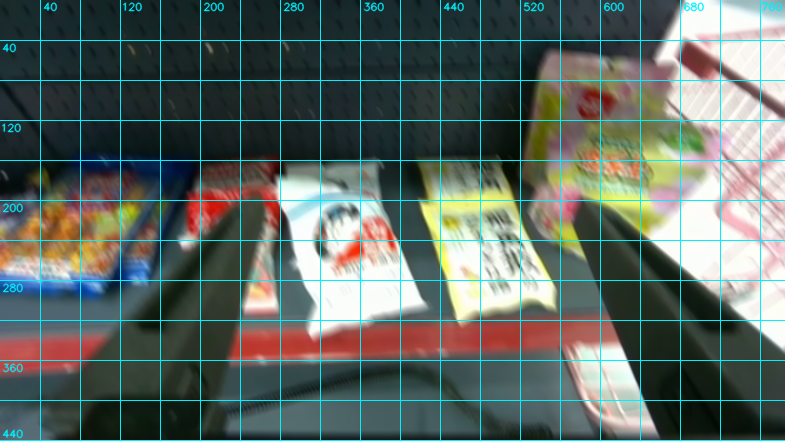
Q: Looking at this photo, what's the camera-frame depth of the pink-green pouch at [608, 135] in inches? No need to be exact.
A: 18 in
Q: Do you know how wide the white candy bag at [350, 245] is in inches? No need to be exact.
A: 5 in
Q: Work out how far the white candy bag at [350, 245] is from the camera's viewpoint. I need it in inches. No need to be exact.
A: 19 in
